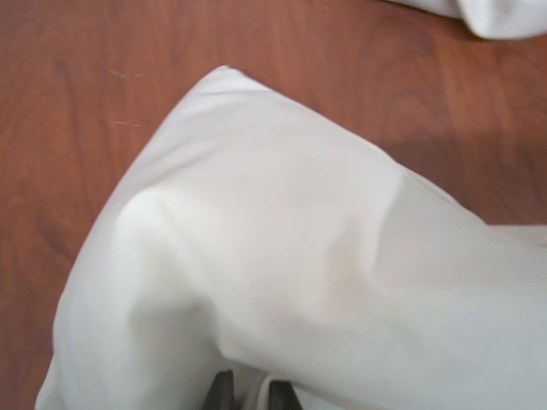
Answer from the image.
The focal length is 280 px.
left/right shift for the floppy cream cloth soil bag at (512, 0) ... right by 13.8 cm
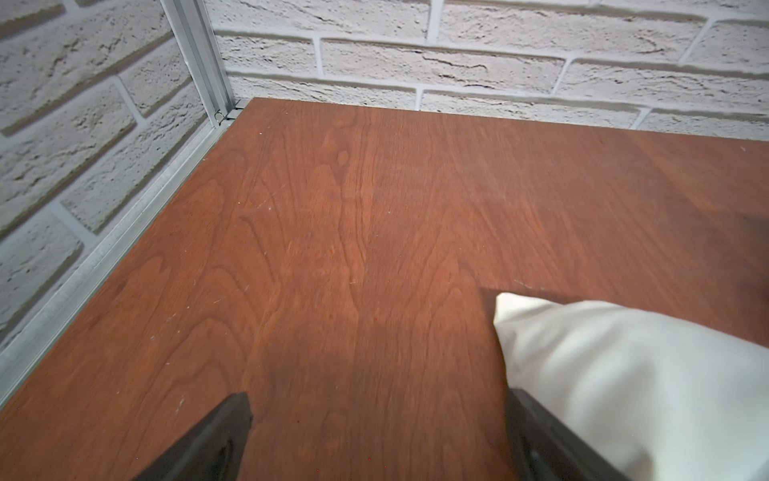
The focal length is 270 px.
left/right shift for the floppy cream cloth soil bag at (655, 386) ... right by 11.3 cm
